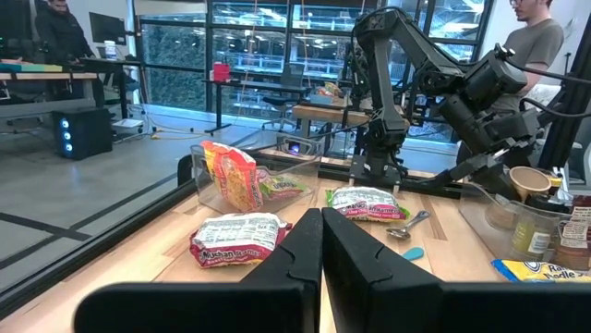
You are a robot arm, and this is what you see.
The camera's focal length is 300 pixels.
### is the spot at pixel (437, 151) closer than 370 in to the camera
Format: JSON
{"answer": true}

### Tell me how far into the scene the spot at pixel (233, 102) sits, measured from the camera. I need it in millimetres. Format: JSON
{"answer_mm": 4778}

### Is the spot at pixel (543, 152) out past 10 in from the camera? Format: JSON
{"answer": true}

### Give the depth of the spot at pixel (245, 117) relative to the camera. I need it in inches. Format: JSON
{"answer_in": 189.3}

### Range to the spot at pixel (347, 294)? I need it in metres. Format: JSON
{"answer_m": 0.073}

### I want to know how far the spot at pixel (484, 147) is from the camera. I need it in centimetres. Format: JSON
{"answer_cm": 50.4}

